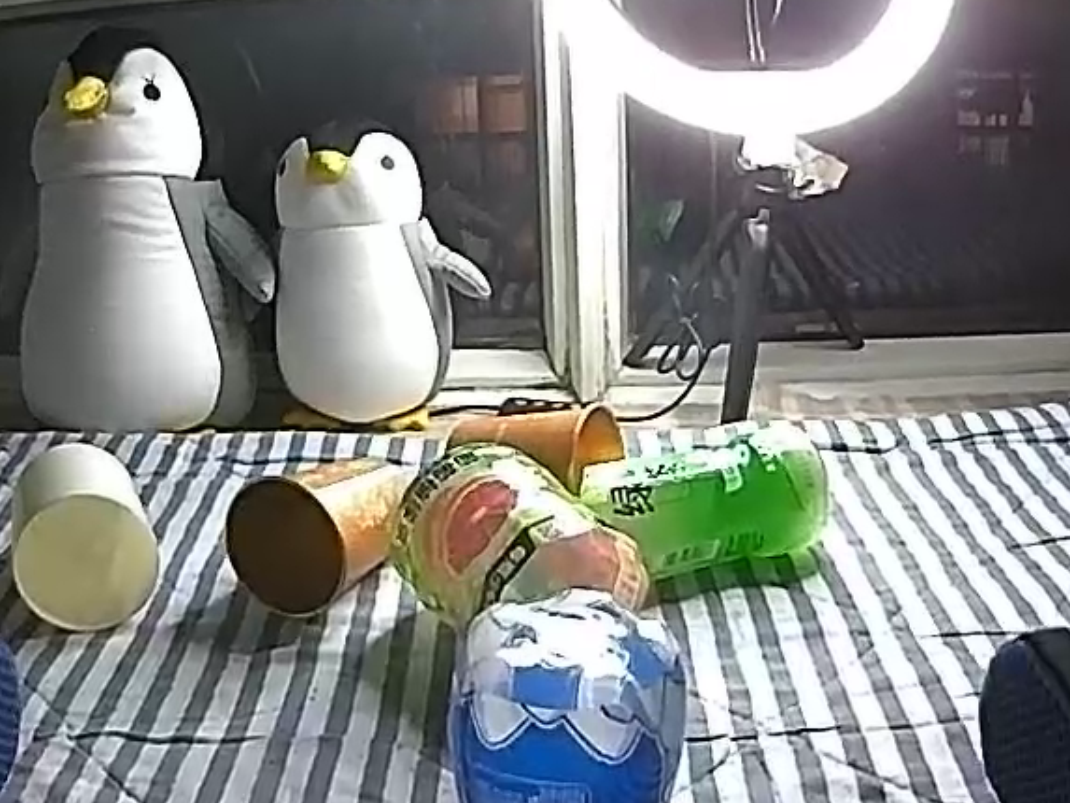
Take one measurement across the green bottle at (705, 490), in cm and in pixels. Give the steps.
Physical size: about 6.2 cm
Edges: (693, 444), (724, 563)
Size in the image = sqrt((724 - 693)^2 + (563 - 444)^2) = 123 px
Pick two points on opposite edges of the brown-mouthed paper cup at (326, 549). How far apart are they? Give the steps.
Physical size: about 6.2 cm
Edges: (311, 470), (335, 596)
Size in the image = sqrt((335 - 311)^2 + (596 - 470)^2) = 128 px
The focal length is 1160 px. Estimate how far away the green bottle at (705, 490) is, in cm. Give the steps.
Distance = focal length * physical size / size in the image = 1160 * 6.2 / 123 = 58.5 cm
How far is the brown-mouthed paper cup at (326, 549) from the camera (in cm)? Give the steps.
Distance = focal length * physical size / size in the image = 1160 * 6.2 / 128 = 56.2 cm
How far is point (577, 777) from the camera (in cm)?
27.6
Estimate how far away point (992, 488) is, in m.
0.64
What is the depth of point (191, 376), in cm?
77.9
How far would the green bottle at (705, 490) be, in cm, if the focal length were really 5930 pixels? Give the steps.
Distance = focal length * physical size / size in the image = 5930 * 6.2 / 123 = 298.9 cm
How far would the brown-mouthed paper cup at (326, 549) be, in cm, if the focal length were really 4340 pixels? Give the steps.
Distance = focal length * physical size / size in the image = 4340 * 6.2 / 128 = 210.2 cm
